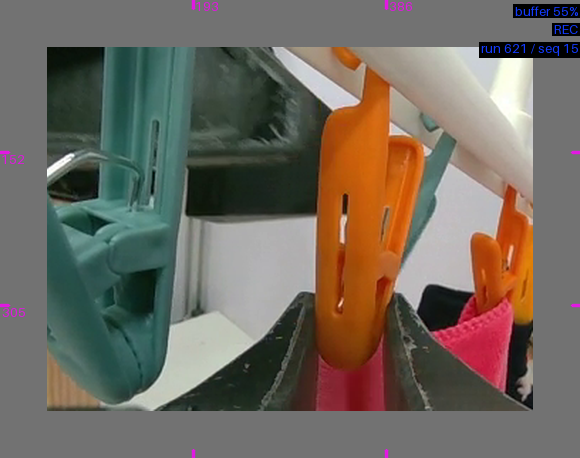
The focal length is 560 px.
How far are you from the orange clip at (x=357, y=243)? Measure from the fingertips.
Approximately 3.5 centimeters.
